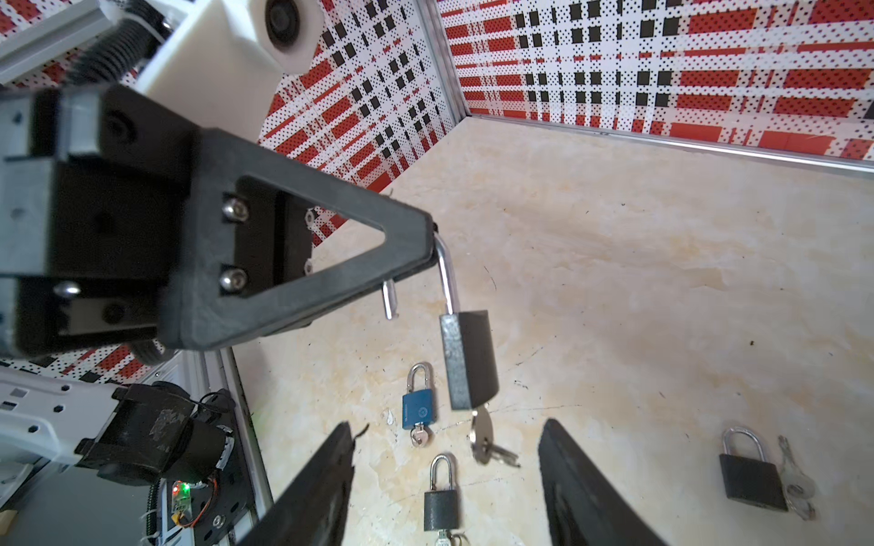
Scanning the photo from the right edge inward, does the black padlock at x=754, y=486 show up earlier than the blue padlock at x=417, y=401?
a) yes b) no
a
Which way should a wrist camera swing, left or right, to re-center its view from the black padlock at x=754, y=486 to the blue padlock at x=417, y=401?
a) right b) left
b
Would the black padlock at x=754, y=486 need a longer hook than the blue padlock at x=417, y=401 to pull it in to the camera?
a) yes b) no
b
